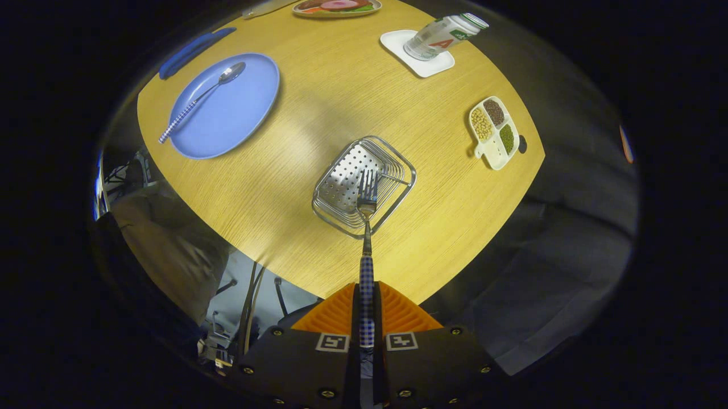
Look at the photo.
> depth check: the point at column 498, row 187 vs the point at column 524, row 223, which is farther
The point at column 524, row 223 is the more distant one.
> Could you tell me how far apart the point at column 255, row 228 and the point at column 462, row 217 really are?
They're about 378 mm apart.
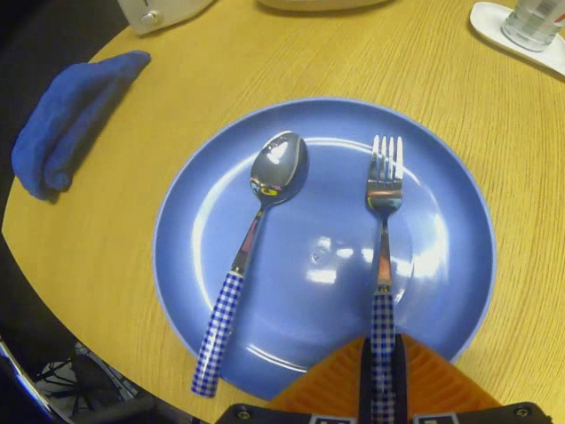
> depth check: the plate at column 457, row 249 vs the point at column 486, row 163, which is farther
The point at column 486, row 163 is the more distant one.
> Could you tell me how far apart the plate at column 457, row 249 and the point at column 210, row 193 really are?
They're about 164 mm apart.
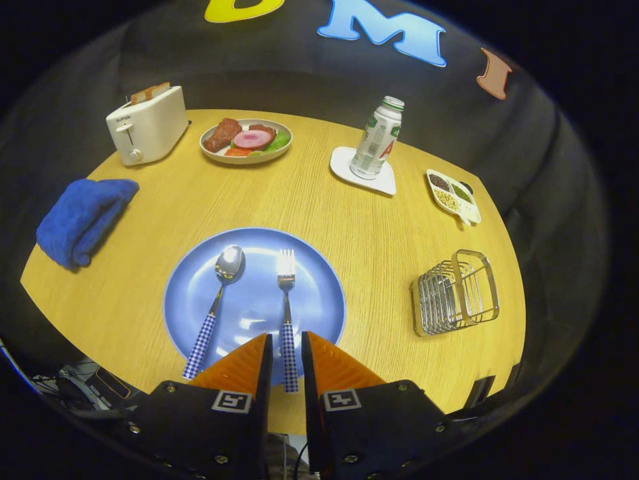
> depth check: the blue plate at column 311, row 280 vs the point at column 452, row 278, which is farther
The point at column 452, row 278 is the more distant one.
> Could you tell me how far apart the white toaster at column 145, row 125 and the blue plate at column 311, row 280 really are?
They're about 449 mm apart.
